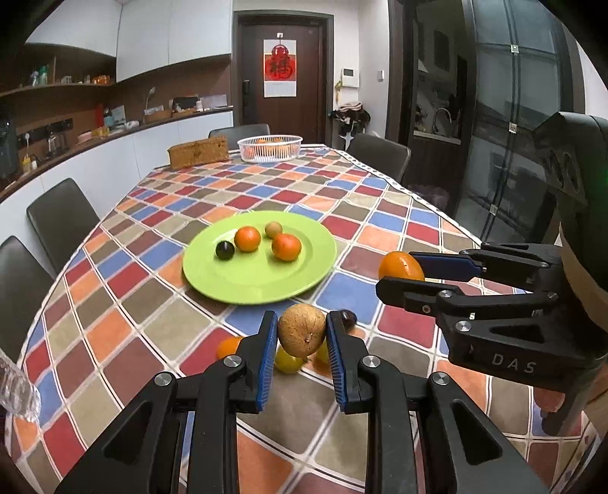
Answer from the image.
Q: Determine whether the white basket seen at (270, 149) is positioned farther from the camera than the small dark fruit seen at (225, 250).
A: yes
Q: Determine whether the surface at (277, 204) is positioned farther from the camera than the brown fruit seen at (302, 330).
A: yes
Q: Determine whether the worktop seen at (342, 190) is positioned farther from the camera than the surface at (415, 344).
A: yes
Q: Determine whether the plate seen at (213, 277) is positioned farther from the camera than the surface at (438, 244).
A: no
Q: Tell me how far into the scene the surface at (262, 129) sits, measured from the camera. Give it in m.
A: 1.187 meters
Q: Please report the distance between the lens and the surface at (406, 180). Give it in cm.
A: 195.4 centimeters
